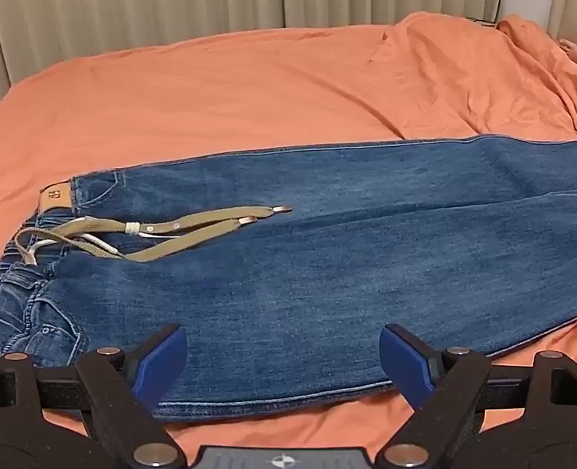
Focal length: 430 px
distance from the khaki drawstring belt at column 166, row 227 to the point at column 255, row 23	137 cm.
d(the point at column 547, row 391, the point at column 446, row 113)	74 cm.
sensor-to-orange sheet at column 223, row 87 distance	82 cm.
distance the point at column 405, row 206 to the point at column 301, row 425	30 cm.
